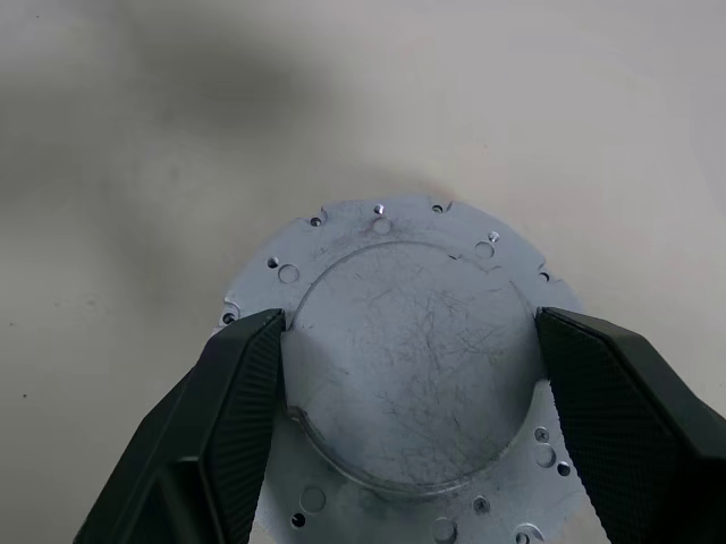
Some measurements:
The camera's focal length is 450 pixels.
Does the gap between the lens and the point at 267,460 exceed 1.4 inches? Yes
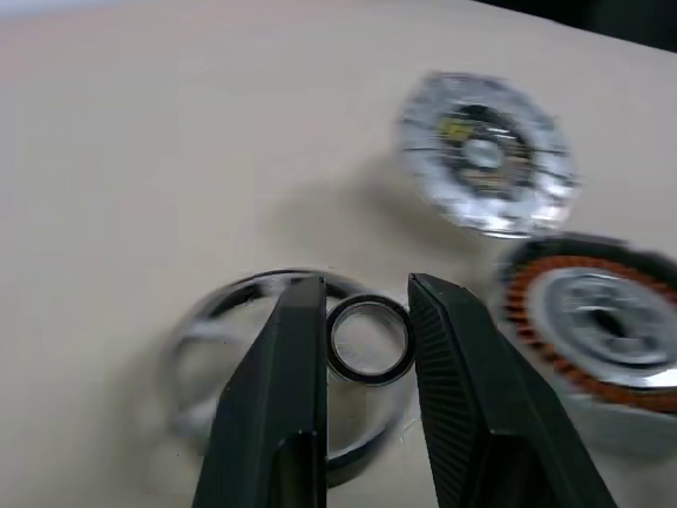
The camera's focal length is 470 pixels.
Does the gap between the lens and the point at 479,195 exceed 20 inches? No
